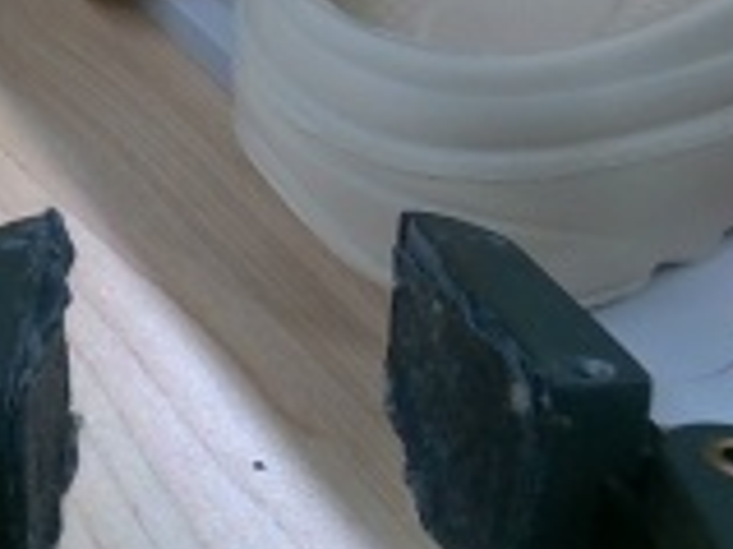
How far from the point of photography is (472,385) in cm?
9.0

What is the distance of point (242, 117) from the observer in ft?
0.578

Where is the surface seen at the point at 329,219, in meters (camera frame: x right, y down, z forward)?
(-0.007, -0.009, 0.170)

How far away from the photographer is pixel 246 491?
17.8 cm

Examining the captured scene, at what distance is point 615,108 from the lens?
15.2 cm

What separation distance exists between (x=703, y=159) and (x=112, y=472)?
11.0 centimetres

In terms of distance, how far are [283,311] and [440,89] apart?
0.068m

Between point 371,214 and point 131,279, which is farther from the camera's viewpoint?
point 131,279

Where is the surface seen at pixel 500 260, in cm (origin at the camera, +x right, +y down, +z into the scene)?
(1.2, -0.1, 9.8)

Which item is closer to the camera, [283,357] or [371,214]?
[371,214]

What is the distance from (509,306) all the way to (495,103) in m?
0.065

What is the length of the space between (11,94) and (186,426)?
0.100m

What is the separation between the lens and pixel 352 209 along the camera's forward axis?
0.165 metres

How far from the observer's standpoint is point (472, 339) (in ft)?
0.292

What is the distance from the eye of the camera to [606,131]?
153 millimetres

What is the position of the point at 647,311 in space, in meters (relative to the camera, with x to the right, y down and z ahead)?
(0.048, 0.006, 0.191)

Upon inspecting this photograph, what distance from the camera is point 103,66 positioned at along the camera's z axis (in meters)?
0.237

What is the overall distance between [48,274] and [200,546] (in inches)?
3.63

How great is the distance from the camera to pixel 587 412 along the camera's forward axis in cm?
7.9
